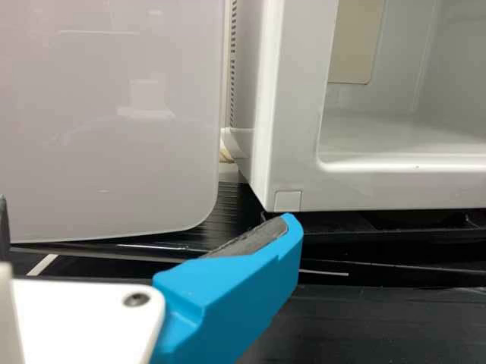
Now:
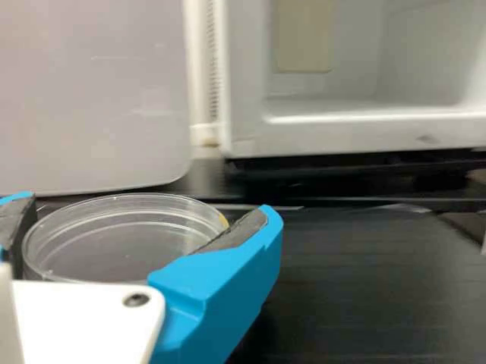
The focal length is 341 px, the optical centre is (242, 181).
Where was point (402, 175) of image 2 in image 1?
[475, 240]
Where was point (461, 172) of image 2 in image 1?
out of view
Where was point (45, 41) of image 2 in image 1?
[35, 49]
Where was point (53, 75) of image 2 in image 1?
[45, 94]
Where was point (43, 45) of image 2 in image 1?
[33, 54]
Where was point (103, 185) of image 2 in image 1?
[103, 232]
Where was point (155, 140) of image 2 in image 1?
[173, 181]
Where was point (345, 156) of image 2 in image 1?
[409, 214]
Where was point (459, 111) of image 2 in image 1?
out of view
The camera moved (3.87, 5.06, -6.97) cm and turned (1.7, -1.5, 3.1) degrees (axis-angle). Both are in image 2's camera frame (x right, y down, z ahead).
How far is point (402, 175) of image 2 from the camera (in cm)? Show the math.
Same point in image 1: (475, 240)
Lens distortion: small
Corrected for the turn = (475, 240) rotated by (-1.7, 1.5, -3.1) degrees = (493, 238)
Disparity in x = 493 − 402 = 91 px
Pixels from centre = 493 − 242 = 251 px
Depth = (focal length × move right − pixels from centre × move ahead) ÷ disparity = (341 × 3.87 − 251 × (-6.97)) ÷ 91 = (1319.67 − (-1749.47)) ÷ 91 = 3069.14 ÷ 91 = 33.7 cm
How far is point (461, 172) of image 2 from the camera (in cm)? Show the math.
Same point in image 1: out of view, so can't triangulate
Estimated depth ≈ 34.7 cm
